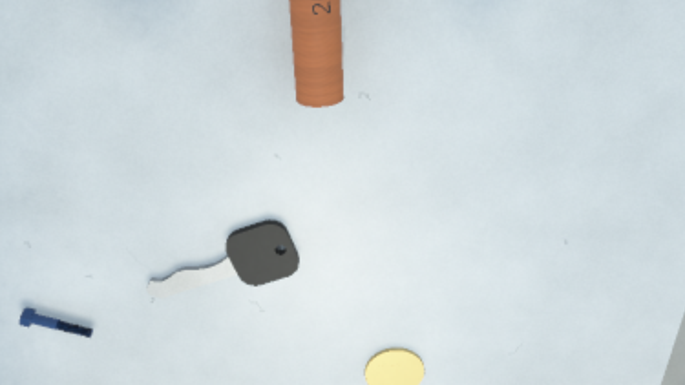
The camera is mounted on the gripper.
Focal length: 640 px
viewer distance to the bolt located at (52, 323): 0.230 m
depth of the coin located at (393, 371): 0.251 m
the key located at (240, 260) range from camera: 0.223 m
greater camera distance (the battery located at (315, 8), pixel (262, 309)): pixel (262, 309)
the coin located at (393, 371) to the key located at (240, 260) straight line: 0.078 m
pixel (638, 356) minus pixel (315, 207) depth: 0.037 m
